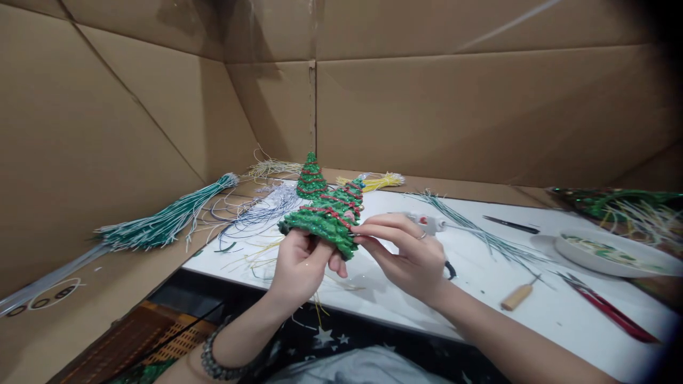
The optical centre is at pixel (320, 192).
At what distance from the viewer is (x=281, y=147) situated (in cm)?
72.7

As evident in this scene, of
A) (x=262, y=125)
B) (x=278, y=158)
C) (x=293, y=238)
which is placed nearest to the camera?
(x=293, y=238)

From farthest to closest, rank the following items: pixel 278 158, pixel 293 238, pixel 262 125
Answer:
1. pixel 278 158
2. pixel 262 125
3. pixel 293 238

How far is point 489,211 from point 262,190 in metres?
0.644

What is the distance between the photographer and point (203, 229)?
0.363 m

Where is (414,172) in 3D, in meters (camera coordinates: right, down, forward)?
(0.394, -0.111, 0.711)

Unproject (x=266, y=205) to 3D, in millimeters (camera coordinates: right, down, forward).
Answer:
(-146, 47, 455)

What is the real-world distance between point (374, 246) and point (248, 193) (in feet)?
1.422

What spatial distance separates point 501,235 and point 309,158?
1.619 feet

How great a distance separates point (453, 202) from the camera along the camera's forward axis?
19.43 inches

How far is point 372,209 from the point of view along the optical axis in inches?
18.46

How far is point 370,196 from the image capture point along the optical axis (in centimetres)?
52.8

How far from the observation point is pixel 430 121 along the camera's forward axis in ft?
1.979

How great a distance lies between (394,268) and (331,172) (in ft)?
1.906

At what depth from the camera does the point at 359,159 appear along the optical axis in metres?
0.697

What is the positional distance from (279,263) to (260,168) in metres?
0.577

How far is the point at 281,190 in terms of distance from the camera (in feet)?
1.749

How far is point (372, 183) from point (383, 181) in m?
0.037

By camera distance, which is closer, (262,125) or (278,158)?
(262,125)

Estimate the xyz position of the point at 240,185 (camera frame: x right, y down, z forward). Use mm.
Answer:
(-255, -27, 543)

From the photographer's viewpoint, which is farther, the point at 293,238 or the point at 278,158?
the point at 278,158

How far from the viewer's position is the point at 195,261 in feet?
0.980

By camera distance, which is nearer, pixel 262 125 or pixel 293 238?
pixel 293 238
